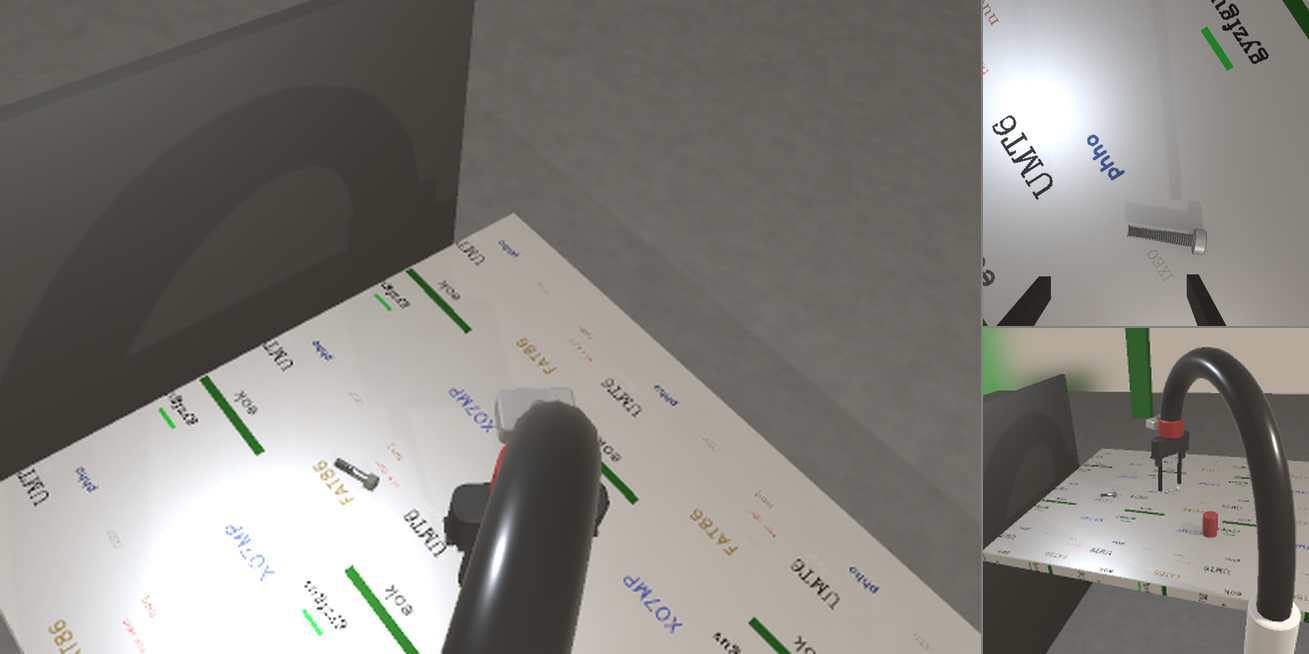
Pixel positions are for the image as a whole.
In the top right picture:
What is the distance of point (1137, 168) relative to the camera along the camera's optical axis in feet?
0.662

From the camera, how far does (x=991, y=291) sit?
202mm

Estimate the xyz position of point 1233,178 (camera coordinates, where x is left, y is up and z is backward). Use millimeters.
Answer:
(-55, -10, -201)

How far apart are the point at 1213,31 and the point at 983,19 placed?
0.147 meters

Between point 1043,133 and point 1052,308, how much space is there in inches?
4.35

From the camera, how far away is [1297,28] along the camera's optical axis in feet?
0.663

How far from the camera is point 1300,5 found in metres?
0.202

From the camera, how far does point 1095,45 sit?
20.4 cm

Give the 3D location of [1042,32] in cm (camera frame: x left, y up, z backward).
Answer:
(6.6, 8.3, -20.5)

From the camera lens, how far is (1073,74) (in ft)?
0.669

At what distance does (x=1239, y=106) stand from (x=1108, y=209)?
0.104 m

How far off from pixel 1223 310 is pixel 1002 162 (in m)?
0.167

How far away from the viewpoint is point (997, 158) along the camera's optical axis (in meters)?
0.204

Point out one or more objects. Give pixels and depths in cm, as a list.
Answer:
- bolt (1173,237): 19.1 cm

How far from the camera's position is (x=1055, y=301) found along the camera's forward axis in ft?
0.660
